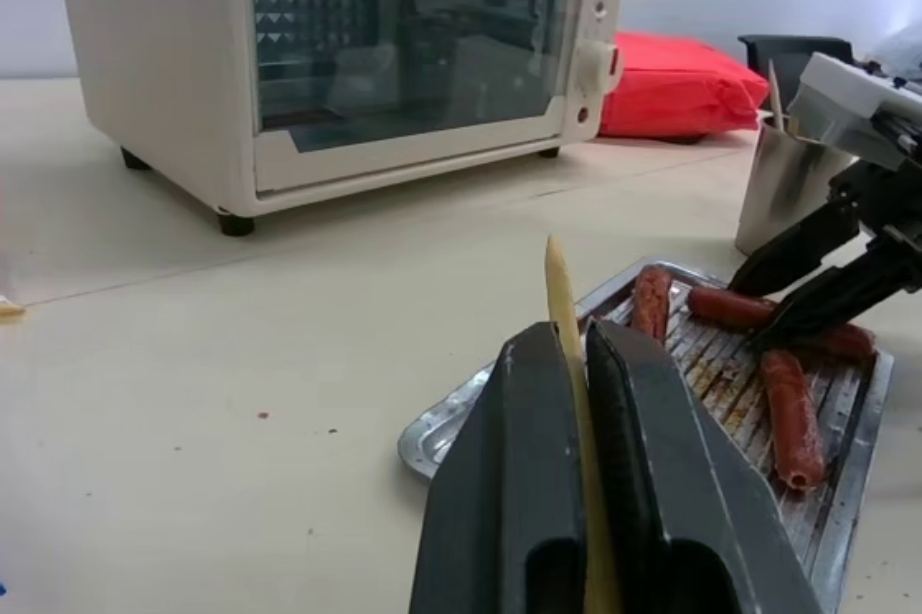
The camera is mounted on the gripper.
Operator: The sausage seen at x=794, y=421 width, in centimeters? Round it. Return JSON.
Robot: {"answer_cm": 2}
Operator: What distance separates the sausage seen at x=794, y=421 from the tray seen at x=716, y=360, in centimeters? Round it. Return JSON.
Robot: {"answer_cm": 6}
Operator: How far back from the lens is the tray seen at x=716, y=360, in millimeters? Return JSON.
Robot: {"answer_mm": 307}
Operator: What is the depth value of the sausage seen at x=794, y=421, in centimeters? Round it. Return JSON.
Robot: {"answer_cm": 25}
